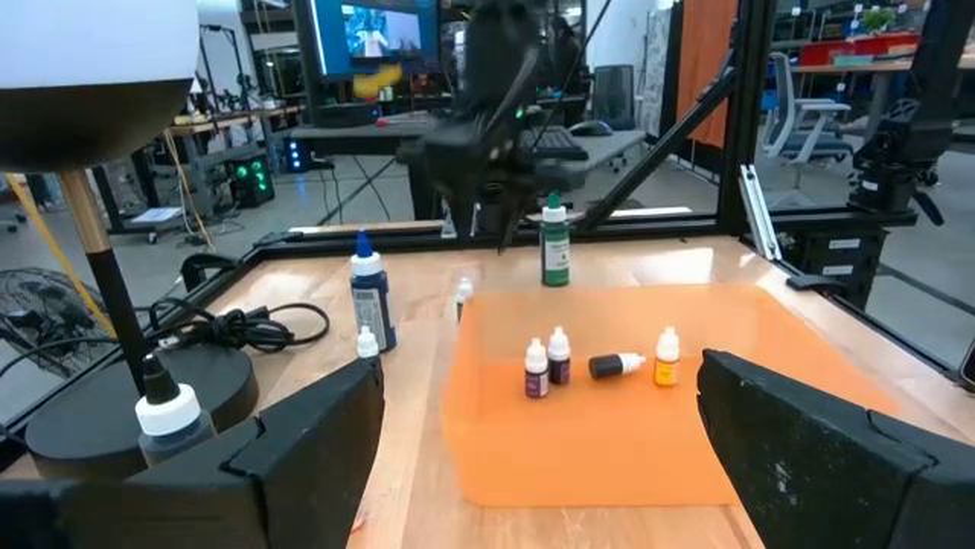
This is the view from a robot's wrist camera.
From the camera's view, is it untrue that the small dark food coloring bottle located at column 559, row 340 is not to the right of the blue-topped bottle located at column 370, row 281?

yes

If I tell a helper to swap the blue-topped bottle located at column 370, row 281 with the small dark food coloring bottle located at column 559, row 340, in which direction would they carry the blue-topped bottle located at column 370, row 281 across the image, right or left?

right

